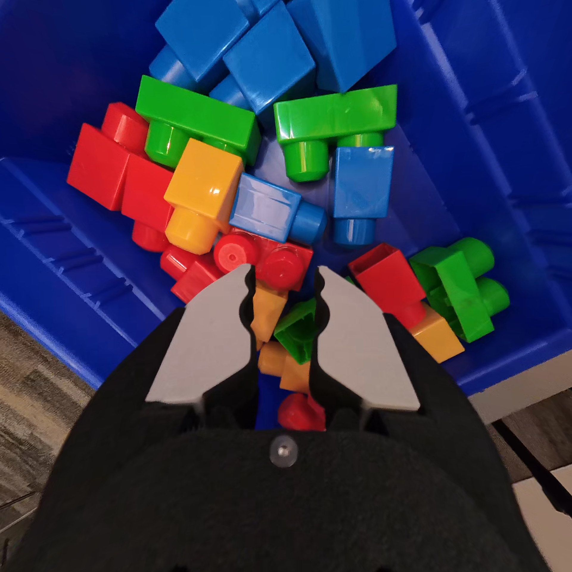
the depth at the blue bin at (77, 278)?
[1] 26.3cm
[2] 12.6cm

2

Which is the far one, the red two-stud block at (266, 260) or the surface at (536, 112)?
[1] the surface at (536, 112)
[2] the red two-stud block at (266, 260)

2

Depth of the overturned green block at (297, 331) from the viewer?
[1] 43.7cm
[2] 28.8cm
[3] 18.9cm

3

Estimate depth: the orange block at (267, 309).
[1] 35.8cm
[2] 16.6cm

2

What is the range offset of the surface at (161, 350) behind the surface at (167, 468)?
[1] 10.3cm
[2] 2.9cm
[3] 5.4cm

2

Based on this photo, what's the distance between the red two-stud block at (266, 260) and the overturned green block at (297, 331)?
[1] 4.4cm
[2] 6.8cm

2

